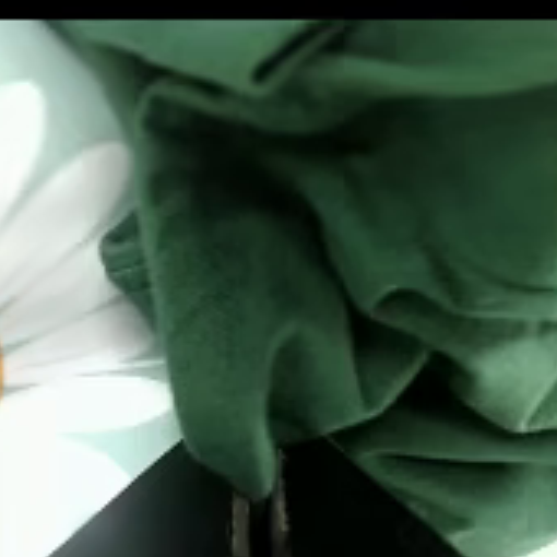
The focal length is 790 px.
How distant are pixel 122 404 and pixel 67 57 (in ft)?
0.25

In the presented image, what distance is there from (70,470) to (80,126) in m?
0.08

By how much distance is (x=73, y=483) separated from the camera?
0.17 meters

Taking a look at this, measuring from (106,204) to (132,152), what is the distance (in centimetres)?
1.2

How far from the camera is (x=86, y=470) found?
0.18 meters

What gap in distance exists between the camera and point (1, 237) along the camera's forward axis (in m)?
0.15

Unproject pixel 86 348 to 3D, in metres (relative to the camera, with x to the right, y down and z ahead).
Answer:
(-0.041, 0.015, 0.167)

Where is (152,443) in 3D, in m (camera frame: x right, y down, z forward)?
(-0.030, 0.039, 0.186)

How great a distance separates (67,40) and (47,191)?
2.8 cm

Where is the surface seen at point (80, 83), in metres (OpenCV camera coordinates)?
(-0.038, -0.037, 0.151)

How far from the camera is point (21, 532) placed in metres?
0.17

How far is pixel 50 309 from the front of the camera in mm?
160

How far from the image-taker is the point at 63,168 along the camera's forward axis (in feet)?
0.50

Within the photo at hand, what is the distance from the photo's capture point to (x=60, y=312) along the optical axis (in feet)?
0.53

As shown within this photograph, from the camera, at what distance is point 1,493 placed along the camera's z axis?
164mm

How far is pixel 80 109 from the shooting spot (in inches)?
5.99
